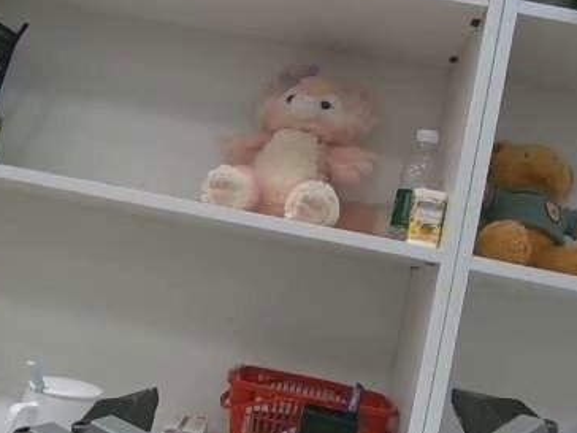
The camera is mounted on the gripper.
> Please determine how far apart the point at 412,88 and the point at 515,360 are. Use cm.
49.2
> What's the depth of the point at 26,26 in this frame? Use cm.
101.8
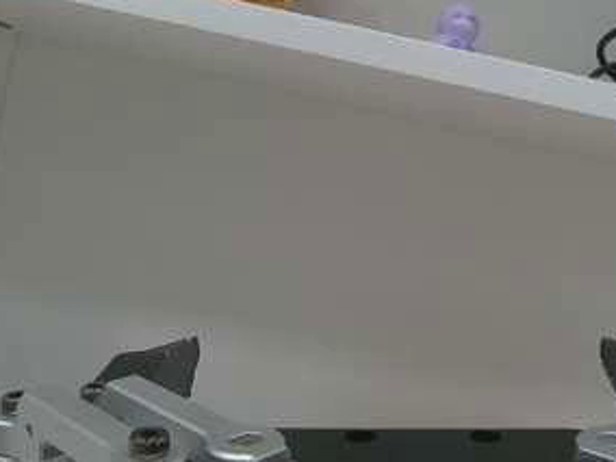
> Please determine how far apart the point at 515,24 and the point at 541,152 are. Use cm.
10.3
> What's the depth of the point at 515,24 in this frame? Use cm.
64.7
